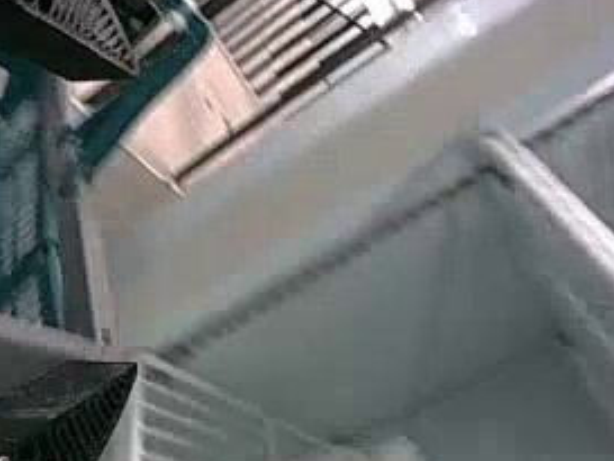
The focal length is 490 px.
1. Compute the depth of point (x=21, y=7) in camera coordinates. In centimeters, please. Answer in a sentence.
That's 11.9cm.
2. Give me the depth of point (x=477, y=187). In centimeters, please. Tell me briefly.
33.0cm, roughly.
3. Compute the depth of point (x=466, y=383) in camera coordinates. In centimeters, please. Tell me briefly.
54.1cm, roughly.
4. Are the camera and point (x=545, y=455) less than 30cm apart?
no
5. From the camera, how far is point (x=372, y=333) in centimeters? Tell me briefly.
Somewhere near 42.5cm.
